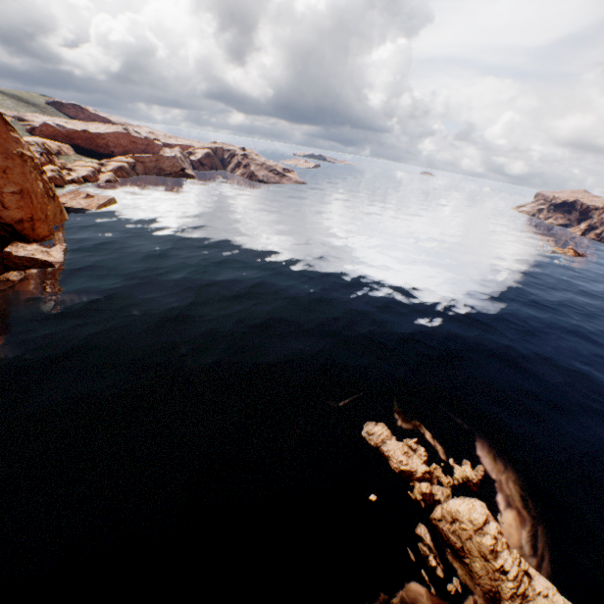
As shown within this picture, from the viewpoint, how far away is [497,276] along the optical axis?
225 ft

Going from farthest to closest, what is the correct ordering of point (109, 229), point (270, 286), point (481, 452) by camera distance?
point (109, 229)
point (270, 286)
point (481, 452)

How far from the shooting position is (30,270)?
42615mm

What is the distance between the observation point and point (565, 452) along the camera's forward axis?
1098 inches

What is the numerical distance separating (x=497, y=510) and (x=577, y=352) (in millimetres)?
33765

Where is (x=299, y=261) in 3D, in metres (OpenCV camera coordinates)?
(-0.41, -7.72, 59.42)

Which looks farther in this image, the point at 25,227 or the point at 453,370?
the point at 25,227

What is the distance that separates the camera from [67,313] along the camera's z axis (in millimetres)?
35529

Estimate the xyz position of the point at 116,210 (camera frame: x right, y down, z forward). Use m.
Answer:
(-41.64, -20.60, 70.80)

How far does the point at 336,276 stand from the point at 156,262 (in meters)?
29.9

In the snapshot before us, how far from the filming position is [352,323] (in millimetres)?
42379

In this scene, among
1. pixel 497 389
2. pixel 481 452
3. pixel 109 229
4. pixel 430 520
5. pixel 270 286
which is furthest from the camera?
pixel 109 229

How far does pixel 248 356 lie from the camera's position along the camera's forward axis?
109ft

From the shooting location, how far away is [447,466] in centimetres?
2505

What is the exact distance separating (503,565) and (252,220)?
75502 mm

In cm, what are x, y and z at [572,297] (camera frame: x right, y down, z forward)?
(5502, -91, 6328)

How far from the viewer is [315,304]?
149 feet

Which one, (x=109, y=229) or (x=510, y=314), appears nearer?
(x=510, y=314)

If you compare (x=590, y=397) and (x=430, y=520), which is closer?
(x=430, y=520)

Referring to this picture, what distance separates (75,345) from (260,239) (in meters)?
42.3

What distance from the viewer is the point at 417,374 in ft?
114

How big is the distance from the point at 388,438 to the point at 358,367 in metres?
9.45

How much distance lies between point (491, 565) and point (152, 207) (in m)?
84.7
